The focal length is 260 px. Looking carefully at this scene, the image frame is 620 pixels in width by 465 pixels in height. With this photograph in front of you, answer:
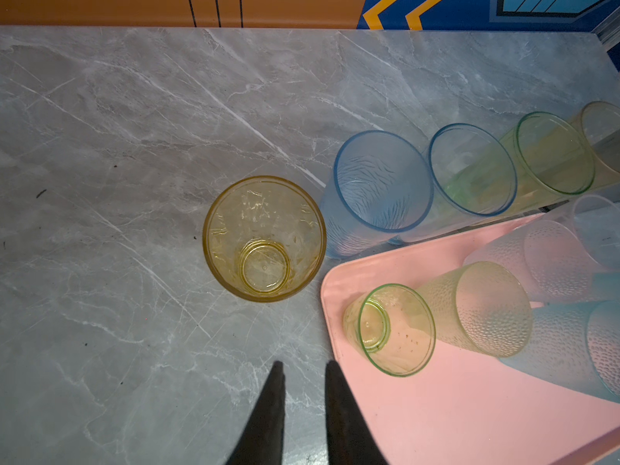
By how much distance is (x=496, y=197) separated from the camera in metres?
0.23

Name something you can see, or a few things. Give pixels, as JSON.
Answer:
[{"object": "tall yellow glass", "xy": [264, 238]}]

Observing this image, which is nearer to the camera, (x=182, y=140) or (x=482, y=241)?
(x=182, y=140)

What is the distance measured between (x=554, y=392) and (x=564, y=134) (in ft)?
0.95

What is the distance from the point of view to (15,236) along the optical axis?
0.888 ft

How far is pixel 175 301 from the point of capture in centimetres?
28.2

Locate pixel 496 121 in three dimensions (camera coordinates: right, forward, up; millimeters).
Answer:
(313, 438, 175)

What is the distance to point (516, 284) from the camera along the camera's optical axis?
0.24m

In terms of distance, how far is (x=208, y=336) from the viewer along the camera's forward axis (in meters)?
0.28

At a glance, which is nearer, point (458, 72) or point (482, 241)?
point (482, 241)

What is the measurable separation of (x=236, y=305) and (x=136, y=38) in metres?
0.38

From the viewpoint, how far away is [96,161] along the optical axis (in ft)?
1.00

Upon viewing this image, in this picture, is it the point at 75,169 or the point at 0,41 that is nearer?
the point at 75,169

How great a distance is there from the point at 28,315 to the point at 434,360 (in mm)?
435

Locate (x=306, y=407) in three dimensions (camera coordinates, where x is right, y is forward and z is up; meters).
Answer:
(-0.004, 0.278, -0.173)

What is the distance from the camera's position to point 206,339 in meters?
0.28

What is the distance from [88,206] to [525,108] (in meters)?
0.68

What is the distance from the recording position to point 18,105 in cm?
30.7
